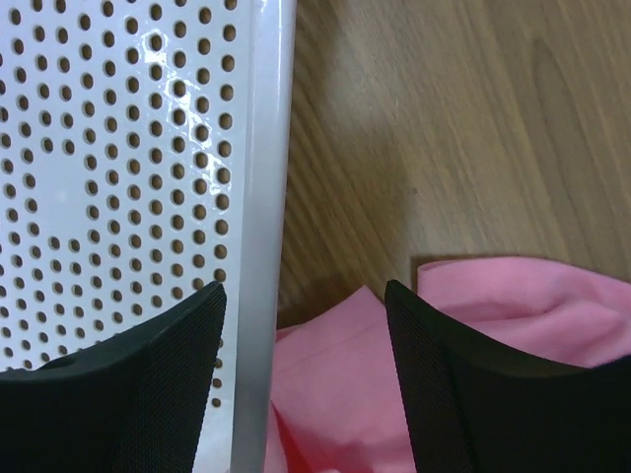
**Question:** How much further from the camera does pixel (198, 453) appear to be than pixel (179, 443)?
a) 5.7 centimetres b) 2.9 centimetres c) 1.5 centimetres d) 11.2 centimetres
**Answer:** d) 11.2 centimetres

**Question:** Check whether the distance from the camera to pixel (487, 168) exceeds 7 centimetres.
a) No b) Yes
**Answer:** b) Yes

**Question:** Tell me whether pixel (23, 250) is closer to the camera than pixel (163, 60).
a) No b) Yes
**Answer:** a) No

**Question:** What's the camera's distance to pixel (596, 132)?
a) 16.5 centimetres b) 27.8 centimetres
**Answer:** a) 16.5 centimetres

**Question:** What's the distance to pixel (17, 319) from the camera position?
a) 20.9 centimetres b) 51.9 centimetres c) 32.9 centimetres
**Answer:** a) 20.9 centimetres

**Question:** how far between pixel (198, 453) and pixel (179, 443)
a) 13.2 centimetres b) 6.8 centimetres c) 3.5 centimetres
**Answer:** a) 13.2 centimetres

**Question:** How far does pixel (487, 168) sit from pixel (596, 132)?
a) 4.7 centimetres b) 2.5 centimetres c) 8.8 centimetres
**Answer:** a) 4.7 centimetres

